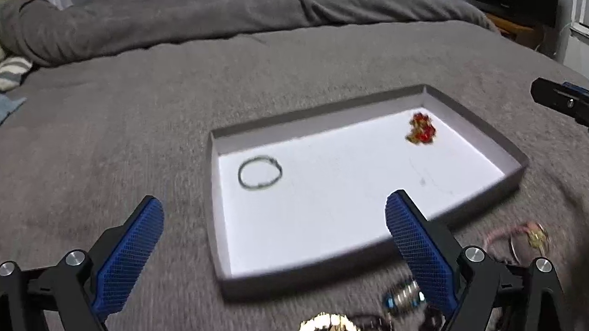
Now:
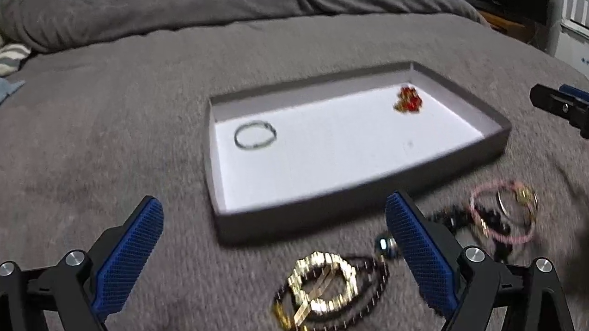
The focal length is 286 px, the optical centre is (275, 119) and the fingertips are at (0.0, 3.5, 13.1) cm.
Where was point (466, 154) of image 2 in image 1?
[481, 198]
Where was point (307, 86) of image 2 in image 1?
[315, 115]
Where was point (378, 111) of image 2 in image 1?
[390, 141]
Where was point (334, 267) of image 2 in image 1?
[340, 329]
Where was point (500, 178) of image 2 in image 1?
[514, 220]
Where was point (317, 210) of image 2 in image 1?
[323, 270]
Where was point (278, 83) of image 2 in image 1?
[284, 113]
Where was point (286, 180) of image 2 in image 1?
[292, 227]
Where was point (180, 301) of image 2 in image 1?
out of view
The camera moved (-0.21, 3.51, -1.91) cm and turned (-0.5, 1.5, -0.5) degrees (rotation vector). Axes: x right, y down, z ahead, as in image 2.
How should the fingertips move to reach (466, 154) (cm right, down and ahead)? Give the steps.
In image 1: (481, 198)
Lens distortion: too large to triangulate
Depth by eye: about 20.4 cm
Right of the camera: about 16.4 cm
Down from the camera: about 3.0 cm
Offset = (right, down, depth) - fingertips = (16.4, 3.0, 20.4) - (0.0, 3.5, 13.1) = (16.4, -0.5, 7.3) cm
Is that point where the fingertips would close? no
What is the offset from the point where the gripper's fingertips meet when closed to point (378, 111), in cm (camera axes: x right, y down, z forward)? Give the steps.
In image 1: (390, 141)
Lens distortion: too large to triangulate
Depth by eye: about 33.1 cm
Right of the camera: about 12.6 cm
Down from the camera: about -1.0 cm
Offset = (right, down, depth) - fingertips = (12.6, -1.0, 33.1) - (0.0, 3.5, 13.1) = (12.6, -4.5, 20.0) cm
Is that point where the fingertips would close? no
